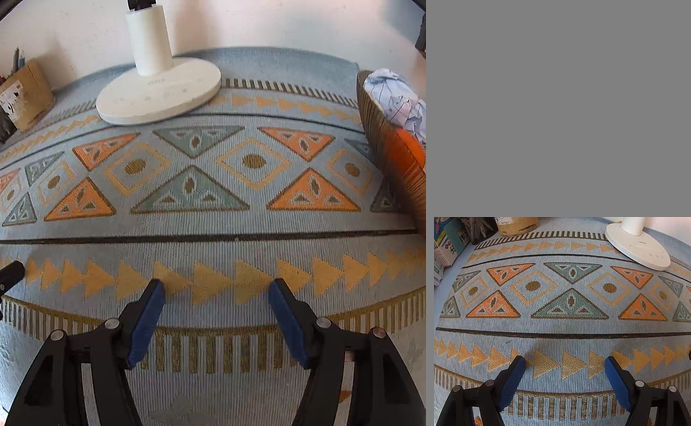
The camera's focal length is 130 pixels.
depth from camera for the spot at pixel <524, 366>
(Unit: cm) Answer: 11
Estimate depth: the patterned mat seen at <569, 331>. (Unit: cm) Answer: 13
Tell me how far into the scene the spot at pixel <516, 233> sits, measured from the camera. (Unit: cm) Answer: 20
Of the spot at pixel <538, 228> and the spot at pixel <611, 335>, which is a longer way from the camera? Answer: spot at pixel <538, 228>
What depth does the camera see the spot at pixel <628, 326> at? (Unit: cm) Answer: 13
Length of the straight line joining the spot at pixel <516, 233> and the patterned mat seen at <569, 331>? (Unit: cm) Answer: 23
